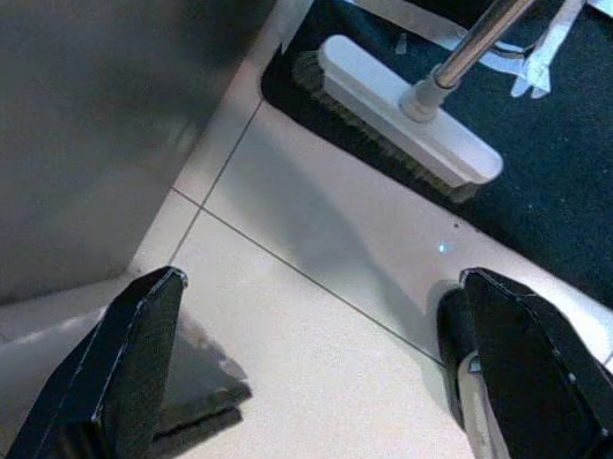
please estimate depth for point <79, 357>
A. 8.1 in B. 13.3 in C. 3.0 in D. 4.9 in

C

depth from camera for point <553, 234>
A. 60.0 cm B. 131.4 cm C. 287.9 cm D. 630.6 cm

A

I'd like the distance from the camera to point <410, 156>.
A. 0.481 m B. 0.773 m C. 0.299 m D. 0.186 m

A

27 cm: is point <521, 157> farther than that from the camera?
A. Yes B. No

A

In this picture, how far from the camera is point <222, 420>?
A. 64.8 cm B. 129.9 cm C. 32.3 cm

A

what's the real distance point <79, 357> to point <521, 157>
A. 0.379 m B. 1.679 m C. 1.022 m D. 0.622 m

D

